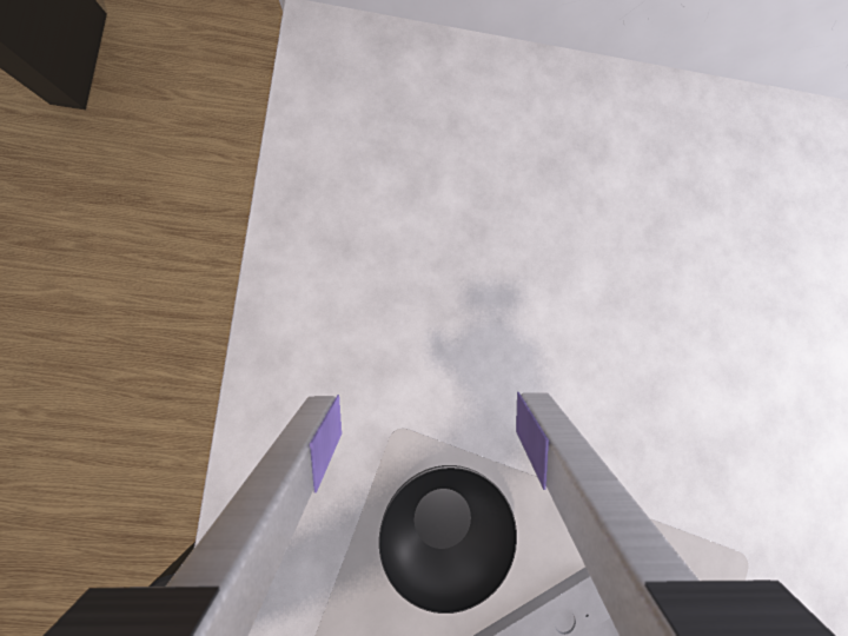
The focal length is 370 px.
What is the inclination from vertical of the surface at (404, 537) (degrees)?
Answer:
53 deg
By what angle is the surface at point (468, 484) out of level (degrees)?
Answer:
39 deg
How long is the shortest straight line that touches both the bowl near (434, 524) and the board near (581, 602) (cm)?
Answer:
7 centimetres
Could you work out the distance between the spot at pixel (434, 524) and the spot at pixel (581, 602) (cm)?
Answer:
20 centimetres
